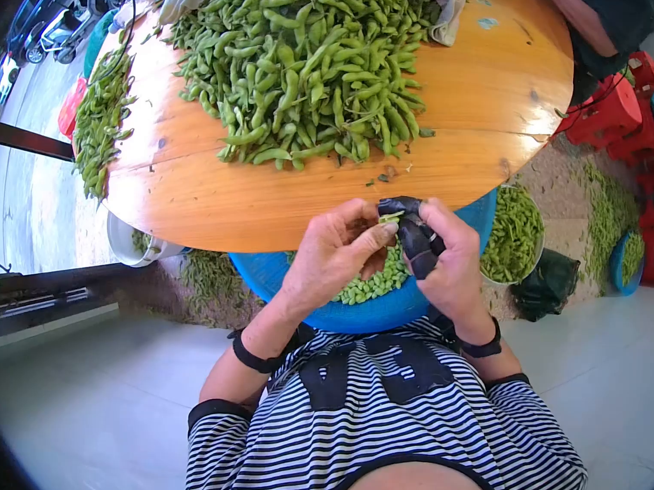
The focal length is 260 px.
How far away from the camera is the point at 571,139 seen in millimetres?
924

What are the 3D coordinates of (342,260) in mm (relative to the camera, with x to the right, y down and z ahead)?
(14, 13, 230)

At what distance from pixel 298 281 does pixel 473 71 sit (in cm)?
36.2

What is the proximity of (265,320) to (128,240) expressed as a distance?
3.349 feet

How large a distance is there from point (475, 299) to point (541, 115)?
0.300 metres

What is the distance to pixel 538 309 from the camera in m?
0.967

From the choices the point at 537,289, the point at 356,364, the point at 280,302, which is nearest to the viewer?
the point at 280,302

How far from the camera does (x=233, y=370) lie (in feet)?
0.922

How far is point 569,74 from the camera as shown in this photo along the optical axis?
242 mm

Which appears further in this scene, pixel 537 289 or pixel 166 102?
pixel 537 289

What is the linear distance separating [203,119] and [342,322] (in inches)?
14.20

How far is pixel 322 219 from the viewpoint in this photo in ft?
0.789

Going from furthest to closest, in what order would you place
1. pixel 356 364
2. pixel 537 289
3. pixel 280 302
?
1. pixel 537 289
2. pixel 356 364
3. pixel 280 302

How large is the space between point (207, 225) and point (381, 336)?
0.281m

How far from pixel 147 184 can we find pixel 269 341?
11.40 inches

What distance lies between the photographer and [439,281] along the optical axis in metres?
0.212

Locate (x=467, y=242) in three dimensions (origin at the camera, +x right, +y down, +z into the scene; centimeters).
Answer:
(12.3, -0.1, 20.9)

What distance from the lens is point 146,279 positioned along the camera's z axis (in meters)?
1.159

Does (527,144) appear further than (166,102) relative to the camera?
No

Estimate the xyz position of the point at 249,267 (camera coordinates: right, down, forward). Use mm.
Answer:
(-117, 34, 389)

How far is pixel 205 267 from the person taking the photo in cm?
110.9

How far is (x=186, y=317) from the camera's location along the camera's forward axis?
1.122m

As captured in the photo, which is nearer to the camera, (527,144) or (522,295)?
(527,144)
